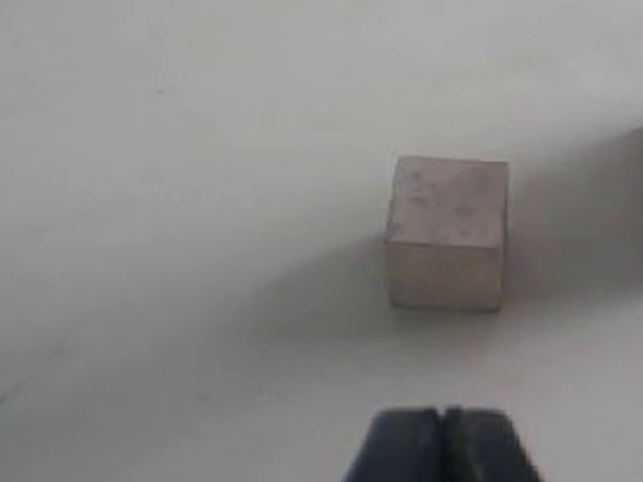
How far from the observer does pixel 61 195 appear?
466 mm

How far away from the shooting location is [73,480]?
388 millimetres

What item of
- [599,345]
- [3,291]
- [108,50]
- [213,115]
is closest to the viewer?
[599,345]

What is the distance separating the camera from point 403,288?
1.331ft

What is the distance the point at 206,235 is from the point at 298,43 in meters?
0.110

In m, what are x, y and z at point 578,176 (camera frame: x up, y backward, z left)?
(0.025, -0.444, -0.101)

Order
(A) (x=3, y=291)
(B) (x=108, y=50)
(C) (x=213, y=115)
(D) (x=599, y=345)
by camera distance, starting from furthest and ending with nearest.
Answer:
(B) (x=108, y=50) > (C) (x=213, y=115) > (A) (x=3, y=291) > (D) (x=599, y=345)

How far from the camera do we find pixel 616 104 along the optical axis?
0.466 m

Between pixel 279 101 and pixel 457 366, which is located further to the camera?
pixel 279 101

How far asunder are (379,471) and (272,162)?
369mm

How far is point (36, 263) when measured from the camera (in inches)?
17.58

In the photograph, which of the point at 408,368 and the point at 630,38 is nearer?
the point at 408,368

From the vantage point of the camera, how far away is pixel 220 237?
444 mm

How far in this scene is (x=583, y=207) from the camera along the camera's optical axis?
434mm

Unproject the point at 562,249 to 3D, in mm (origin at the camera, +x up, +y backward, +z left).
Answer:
(-3, -423, -90)

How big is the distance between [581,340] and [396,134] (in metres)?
0.122

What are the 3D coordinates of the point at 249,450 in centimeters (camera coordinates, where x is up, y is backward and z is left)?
(-6.9, -38.7, 2.3)

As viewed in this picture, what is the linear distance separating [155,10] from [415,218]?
20.2 cm

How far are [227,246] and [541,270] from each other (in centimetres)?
11.8

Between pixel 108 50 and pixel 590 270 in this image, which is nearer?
pixel 590 270

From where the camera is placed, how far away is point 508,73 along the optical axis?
0.484 metres

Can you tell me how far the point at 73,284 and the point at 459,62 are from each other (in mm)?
184

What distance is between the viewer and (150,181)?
1.527 feet
